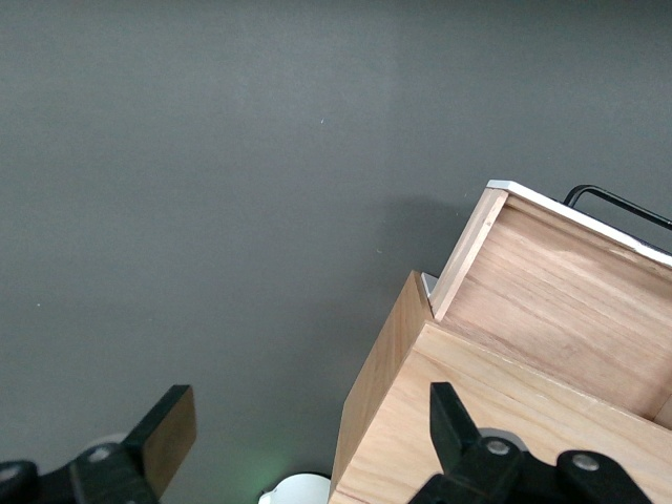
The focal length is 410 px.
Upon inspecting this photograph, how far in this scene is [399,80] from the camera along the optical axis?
1.821 feet

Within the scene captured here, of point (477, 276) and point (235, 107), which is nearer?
point (477, 276)

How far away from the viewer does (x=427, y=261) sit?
610 mm

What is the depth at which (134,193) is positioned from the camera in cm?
63.4

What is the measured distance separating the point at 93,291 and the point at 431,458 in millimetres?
590

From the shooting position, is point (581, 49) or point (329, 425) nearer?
point (581, 49)

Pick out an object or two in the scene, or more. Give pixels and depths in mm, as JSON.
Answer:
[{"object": "oak box", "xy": [567, 434], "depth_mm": 415}, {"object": "drawer", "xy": [567, 289], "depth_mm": 471}]

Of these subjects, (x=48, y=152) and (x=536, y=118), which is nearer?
(x=536, y=118)

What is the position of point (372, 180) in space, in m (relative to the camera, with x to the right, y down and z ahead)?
(0.048, -0.111, 0.591)

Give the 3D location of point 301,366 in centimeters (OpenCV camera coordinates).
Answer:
(-6.2, 18.3, 67.3)

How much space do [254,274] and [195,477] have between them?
0.42m

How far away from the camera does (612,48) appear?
1.705 feet

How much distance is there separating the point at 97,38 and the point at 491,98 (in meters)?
0.57

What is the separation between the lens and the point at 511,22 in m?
0.53

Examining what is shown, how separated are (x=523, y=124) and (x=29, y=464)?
0.60 meters

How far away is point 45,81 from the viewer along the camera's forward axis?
0.61m

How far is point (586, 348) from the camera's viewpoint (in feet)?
1.58

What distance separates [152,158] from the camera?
2.026ft
